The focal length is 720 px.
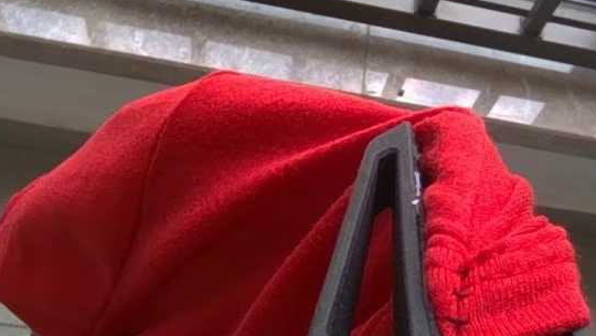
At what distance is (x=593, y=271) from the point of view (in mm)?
1060

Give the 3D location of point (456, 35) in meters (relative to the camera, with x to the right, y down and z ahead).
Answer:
(0.185, -0.154, 0.825)

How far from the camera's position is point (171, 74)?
819 millimetres

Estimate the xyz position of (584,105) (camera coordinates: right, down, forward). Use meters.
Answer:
(0.354, -0.077, 0.858)

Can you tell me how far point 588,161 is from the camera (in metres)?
0.92

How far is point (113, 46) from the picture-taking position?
80.5cm

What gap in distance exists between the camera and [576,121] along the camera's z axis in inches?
33.24

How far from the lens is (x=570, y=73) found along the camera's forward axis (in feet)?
2.88

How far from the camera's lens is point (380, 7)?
80.3cm

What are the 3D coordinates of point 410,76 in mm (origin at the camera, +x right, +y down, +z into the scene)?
(134, -108, 841)

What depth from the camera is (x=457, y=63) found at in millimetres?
863

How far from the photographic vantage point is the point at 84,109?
36.21 inches
